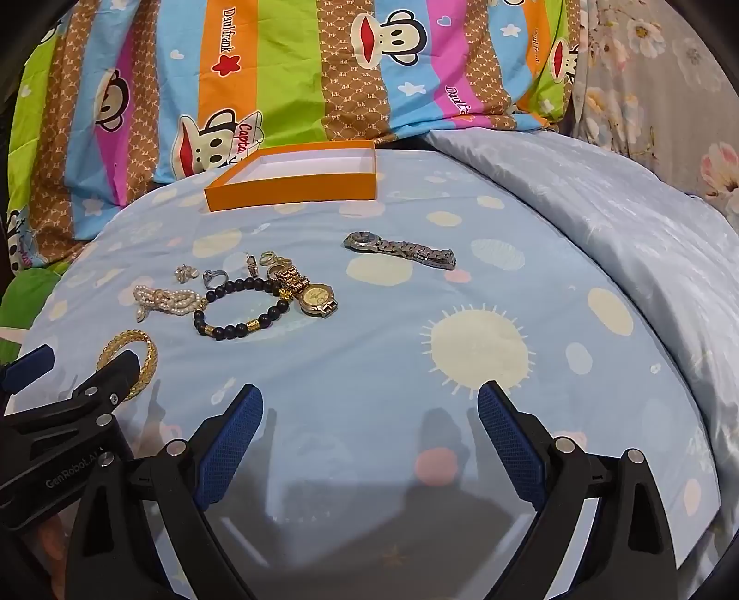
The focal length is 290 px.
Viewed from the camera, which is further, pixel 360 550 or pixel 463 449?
pixel 463 449

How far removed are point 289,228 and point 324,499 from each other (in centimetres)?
22.8

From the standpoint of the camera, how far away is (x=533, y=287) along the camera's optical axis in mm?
195

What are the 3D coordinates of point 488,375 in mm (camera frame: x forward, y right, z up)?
(144, 63, -35)

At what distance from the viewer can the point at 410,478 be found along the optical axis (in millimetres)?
108

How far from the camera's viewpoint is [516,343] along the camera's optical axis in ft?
0.52

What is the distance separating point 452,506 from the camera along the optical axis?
97mm

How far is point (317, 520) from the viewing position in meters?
0.09

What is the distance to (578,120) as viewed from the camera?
0.68 m

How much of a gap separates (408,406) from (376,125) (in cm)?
56.3

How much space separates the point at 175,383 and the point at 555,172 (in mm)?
531

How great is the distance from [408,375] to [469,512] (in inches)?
3.01

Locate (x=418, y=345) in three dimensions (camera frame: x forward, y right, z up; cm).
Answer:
(16.0, 2.7, -2.0)

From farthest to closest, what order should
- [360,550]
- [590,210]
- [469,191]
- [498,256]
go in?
1. [469,191]
2. [590,210]
3. [498,256]
4. [360,550]

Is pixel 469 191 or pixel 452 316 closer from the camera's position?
pixel 452 316

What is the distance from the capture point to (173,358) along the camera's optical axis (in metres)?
0.15

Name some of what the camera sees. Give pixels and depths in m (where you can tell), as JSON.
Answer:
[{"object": "rumpled pale blue quilt", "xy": [600, 207], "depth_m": 0.264}, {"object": "silver watch", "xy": [399, 249], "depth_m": 0.221}, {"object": "black bead bracelet", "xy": [240, 310]}]

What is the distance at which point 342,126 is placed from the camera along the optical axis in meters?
0.51
